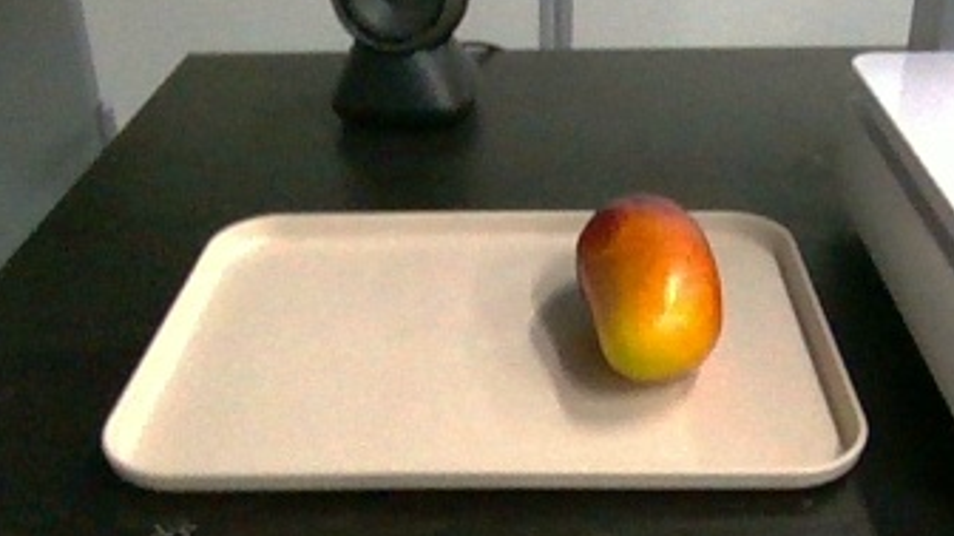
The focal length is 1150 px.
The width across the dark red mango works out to 57 mm.
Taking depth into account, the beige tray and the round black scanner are 324 mm apart.
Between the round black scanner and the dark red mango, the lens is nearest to the dark red mango.
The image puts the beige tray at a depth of 497 mm.
